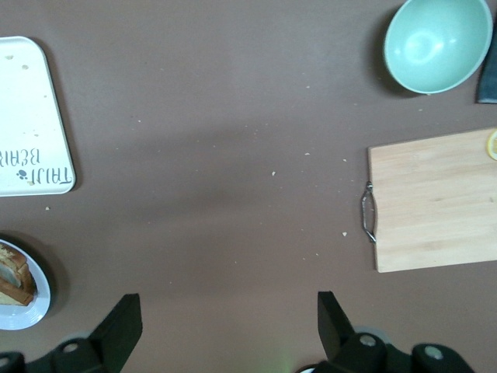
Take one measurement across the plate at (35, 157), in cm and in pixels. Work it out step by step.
Actual span ≈ 26.4 cm
Edge pixels: (37, 45), (37, 194)
Span in pixels = 194 − 45 = 149 px
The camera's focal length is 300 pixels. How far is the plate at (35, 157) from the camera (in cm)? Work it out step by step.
Depth = focal length × actual span / span in pixels = 300 × 26.4 / 149 = 53.2 cm
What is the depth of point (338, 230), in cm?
54.2
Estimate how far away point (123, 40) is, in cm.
47.5
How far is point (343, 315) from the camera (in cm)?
12.4
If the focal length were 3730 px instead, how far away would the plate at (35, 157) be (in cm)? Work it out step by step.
Depth = focal length × actual span / span in pixels = 3730 × 26.4 / 149 = 660.9 cm
